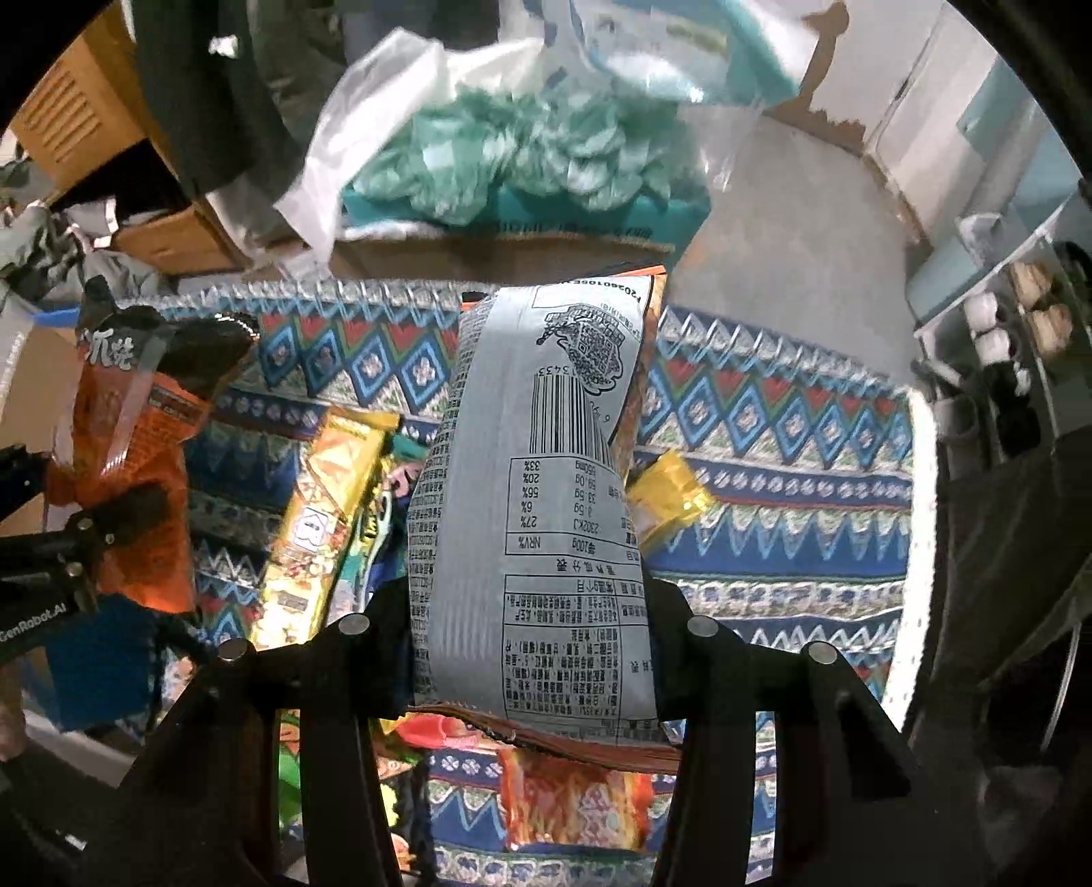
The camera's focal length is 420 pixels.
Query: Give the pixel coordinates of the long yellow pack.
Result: (321, 519)
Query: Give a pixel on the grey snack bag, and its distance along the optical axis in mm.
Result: (540, 512), 86 millimetres
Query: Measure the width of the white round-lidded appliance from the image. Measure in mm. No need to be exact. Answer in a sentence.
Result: I can't tell, because I don't see any white round-lidded appliance.
